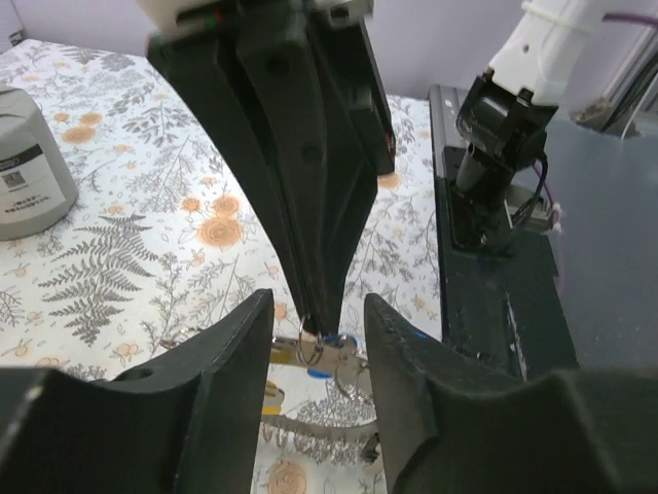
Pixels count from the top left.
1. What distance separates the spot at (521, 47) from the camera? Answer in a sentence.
The range from the camera to the spot at (521, 47) is 37.2 cm.
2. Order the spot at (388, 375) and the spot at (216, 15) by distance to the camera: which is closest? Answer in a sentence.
Between the spot at (388, 375) and the spot at (216, 15), the lens is nearest to the spot at (388, 375).
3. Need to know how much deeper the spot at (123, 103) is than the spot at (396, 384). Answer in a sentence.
The additional distance from the camera to the spot at (123, 103), beyond the spot at (396, 384), is 50.2 cm.
